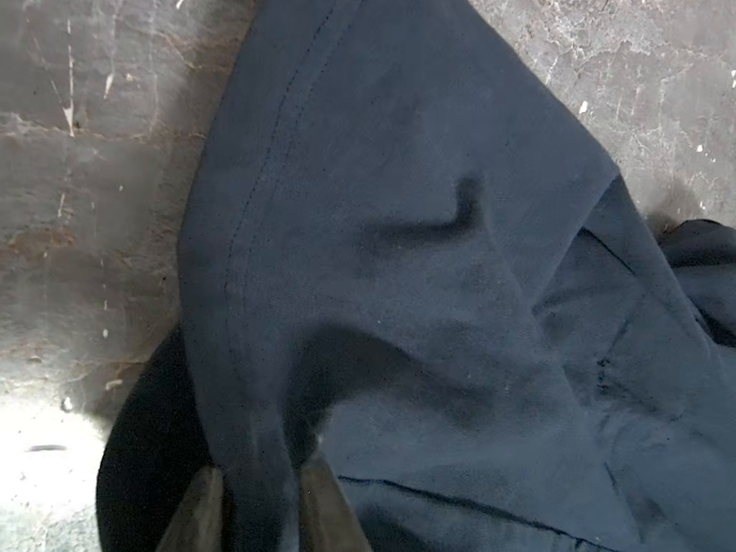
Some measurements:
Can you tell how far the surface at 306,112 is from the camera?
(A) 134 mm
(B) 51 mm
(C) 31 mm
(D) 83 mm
A
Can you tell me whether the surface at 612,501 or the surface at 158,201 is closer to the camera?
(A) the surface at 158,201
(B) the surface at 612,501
A
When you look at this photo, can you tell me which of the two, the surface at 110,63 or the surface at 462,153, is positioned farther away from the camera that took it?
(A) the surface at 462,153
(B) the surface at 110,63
A
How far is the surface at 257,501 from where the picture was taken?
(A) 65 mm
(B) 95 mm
B
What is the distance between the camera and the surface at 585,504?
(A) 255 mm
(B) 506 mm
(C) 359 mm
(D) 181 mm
A
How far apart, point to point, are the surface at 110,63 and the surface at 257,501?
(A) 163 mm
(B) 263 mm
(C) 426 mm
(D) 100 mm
D
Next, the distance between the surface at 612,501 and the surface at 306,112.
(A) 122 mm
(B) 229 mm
B
